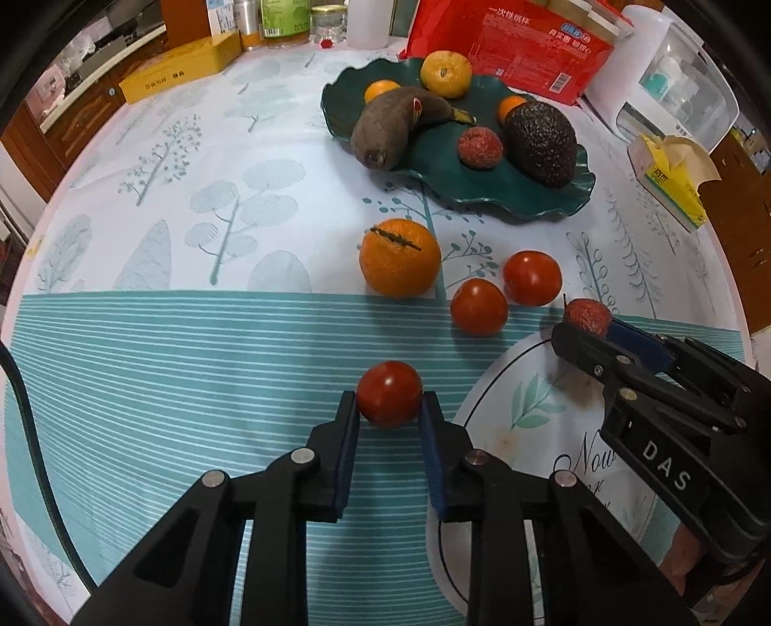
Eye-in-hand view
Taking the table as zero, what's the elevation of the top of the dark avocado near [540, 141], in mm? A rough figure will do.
It reaches 59 millimetres.
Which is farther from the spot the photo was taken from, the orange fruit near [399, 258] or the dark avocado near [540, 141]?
My answer is the dark avocado.
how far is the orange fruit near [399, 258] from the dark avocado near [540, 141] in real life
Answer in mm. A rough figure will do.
The distance is about 149 millimetres.
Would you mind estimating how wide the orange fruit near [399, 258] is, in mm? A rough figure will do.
Somewhere near 38 millimetres.
